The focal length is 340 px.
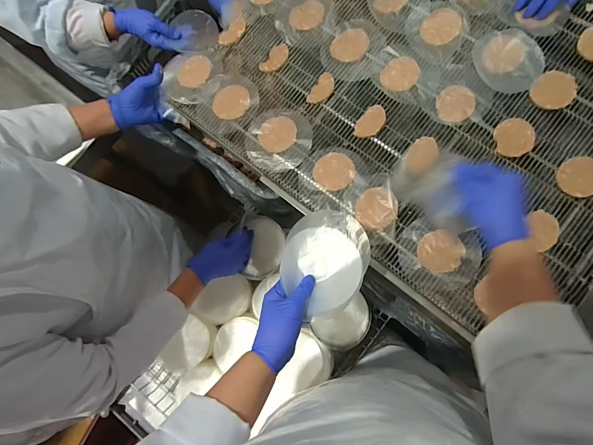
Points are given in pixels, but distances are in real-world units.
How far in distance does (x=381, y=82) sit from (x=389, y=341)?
60.1 centimetres

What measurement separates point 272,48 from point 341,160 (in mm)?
272

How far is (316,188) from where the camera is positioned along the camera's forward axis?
600mm

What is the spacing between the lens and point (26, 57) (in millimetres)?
874

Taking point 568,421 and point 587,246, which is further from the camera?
point 587,246

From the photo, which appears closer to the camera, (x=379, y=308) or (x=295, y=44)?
(x=295, y=44)

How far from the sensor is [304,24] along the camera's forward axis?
66.4 cm

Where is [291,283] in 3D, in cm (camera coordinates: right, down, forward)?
(-0.8, 8.7, 48.5)

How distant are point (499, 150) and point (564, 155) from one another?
9.9 centimetres

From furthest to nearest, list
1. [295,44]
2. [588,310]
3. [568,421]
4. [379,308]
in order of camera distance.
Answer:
[379,308] → [295,44] → [588,310] → [568,421]

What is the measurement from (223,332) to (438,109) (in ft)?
2.12

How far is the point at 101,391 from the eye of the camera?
51.4cm

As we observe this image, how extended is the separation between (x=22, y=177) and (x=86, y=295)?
193mm

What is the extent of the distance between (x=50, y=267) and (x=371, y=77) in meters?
0.59

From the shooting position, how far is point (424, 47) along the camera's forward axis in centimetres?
62.1

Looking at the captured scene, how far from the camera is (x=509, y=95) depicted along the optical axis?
0.58m

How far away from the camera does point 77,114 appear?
0.66 m

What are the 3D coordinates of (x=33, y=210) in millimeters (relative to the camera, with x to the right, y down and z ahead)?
(-354, -16, 455)

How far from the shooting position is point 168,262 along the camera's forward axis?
778mm

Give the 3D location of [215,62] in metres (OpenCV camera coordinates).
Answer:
(-0.165, -0.325, 0.686)

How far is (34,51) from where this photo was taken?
3.061 feet

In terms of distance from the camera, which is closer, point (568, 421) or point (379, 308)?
point (568, 421)

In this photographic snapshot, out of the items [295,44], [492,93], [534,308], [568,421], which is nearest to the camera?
[568,421]
